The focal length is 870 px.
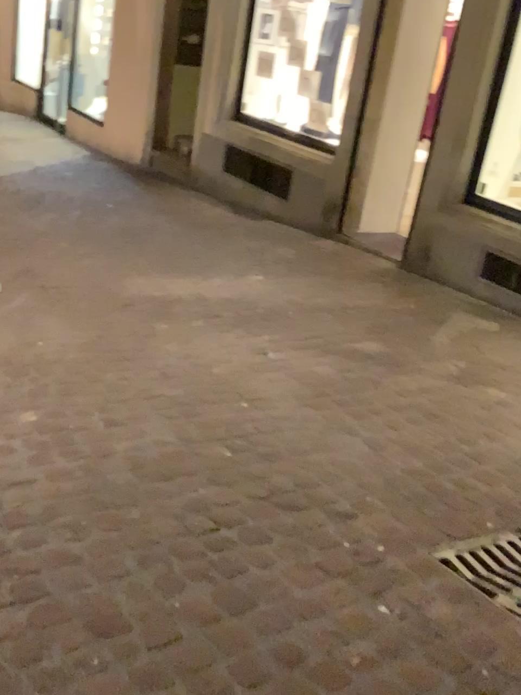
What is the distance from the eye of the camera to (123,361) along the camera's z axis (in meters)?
3.53

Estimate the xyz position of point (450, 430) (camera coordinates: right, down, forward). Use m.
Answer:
(0.71, 0.31, 3.31)

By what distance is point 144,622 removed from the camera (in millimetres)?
1981

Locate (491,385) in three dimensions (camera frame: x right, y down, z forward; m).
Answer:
(1.00, 0.17, 3.81)

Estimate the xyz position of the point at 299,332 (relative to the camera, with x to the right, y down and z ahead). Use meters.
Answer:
(0.19, -0.07, 4.21)

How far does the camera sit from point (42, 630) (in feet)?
6.21

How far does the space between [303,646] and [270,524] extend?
0.53 m

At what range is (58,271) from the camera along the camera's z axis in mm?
4648

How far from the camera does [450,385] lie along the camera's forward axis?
3758mm

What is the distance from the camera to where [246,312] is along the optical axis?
14.5 ft

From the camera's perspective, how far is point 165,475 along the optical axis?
265 cm

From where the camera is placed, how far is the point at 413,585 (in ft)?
7.57

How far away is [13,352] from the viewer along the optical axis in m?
3.43
